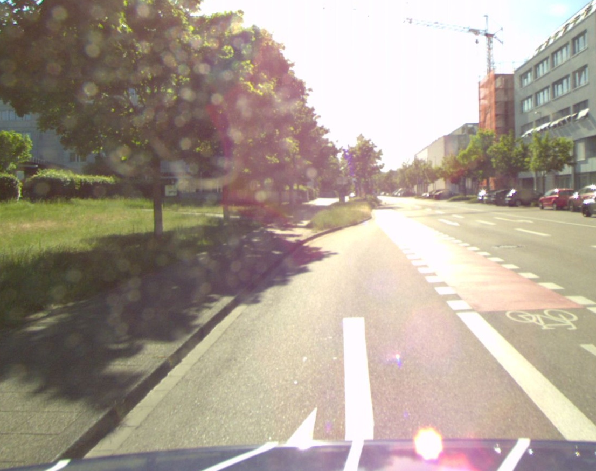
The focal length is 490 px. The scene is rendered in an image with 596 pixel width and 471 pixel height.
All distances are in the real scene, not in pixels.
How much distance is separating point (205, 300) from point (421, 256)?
6.06 meters

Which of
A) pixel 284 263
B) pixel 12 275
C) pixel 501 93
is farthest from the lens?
pixel 501 93

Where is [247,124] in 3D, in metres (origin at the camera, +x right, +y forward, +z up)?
(-1.34, 13.96, 3.16)

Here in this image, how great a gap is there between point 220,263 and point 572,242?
384 inches

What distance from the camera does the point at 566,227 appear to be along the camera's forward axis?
1758cm

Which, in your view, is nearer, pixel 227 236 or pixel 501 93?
pixel 227 236

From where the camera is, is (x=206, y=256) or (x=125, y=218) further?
(x=125, y=218)

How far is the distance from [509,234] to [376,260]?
7010 millimetres

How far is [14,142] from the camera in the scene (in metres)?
36.6

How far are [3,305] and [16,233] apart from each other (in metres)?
12.3

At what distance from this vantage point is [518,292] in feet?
24.6

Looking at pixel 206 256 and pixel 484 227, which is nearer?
pixel 206 256

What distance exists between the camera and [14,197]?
3199 cm

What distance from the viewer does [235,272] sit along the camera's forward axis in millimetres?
10207

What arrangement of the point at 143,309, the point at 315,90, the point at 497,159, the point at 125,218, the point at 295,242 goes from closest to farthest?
the point at 143,309 < the point at 295,242 < the point at 315,90 < the point at 125,218 < the point at 497,159

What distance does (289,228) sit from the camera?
21209 millimetres

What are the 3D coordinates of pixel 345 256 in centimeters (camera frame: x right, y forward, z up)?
(131, 1282, -54)

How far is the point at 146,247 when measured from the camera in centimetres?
1420

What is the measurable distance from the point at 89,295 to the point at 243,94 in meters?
7.91

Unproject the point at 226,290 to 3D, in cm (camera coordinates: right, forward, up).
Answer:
(-111, 843, -87)

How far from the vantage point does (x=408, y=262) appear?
11187 millimetres

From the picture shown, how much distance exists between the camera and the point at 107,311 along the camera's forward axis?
23.3ft

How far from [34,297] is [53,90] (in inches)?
129
